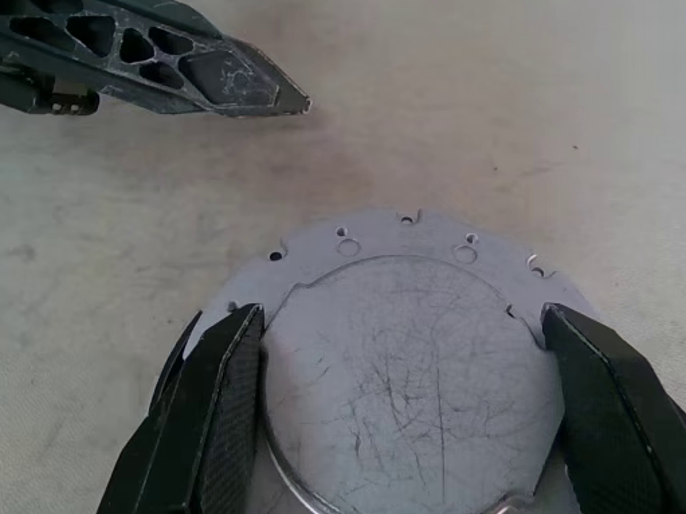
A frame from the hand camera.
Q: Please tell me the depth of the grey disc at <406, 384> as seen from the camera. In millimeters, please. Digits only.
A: 96
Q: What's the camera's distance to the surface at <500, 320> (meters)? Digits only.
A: 0.104
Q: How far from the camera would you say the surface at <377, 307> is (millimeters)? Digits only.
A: 106
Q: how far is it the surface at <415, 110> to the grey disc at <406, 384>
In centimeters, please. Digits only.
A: 9.8
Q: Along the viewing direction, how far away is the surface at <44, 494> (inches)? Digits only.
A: 4.4
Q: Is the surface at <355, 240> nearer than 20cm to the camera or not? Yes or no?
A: Yes
